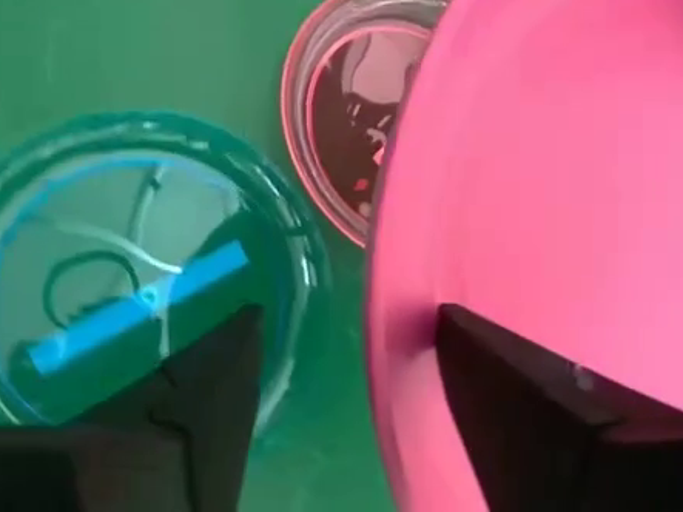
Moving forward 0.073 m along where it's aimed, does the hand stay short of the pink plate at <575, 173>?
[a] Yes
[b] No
b
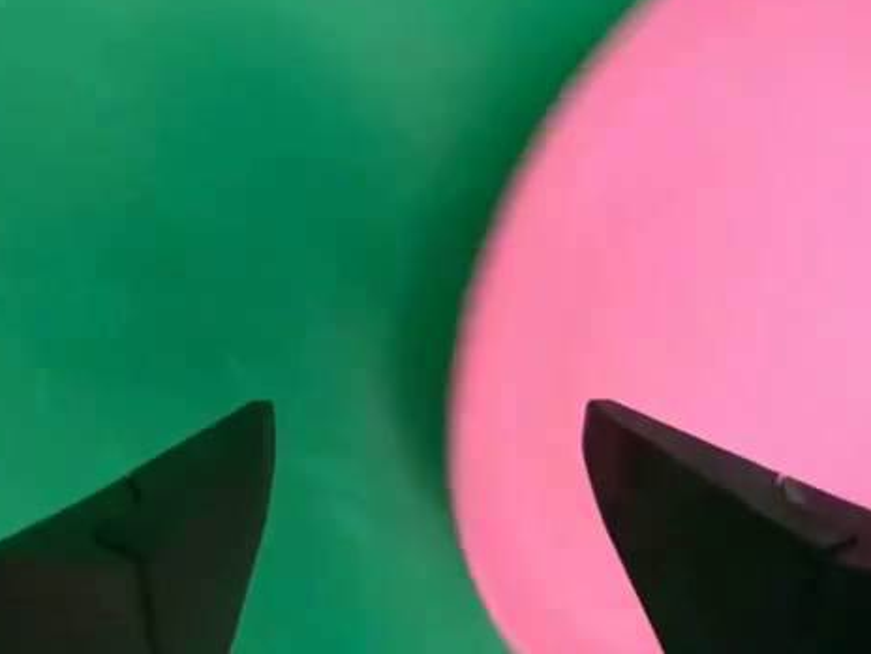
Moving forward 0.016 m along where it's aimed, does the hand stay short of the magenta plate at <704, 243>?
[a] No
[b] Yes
b
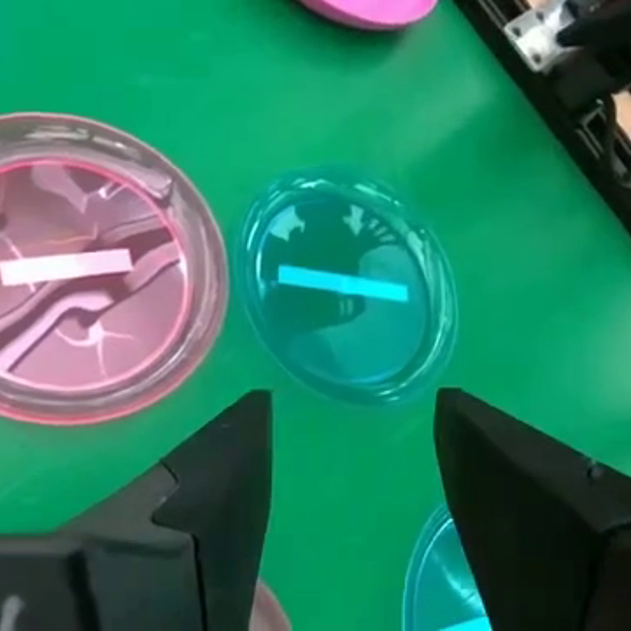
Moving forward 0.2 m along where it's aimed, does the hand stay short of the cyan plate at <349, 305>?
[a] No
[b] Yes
b
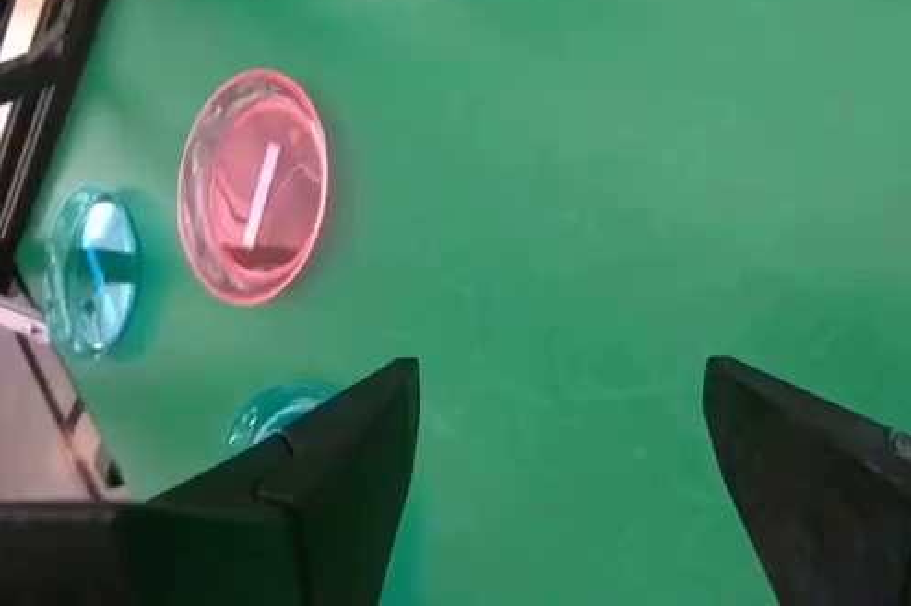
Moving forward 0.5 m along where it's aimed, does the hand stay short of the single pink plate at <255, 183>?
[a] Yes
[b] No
b
